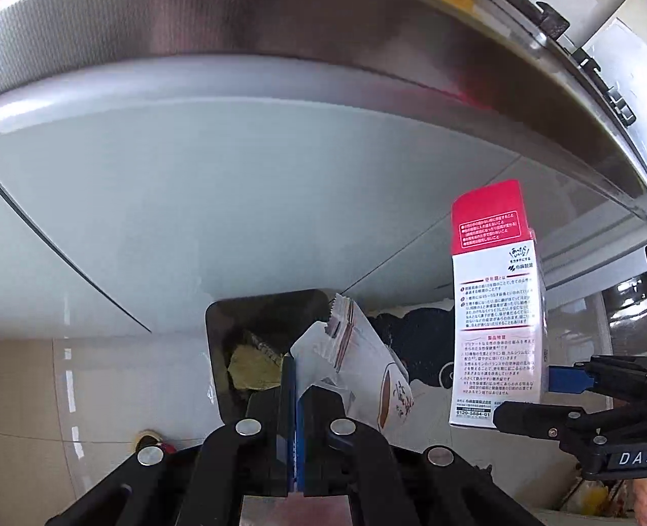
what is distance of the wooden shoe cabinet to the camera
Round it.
not in frame
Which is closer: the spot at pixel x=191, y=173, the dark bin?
the spot at pixel x=191, y=173
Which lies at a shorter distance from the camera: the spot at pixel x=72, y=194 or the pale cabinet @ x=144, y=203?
the spot at pixel x=72, y=194
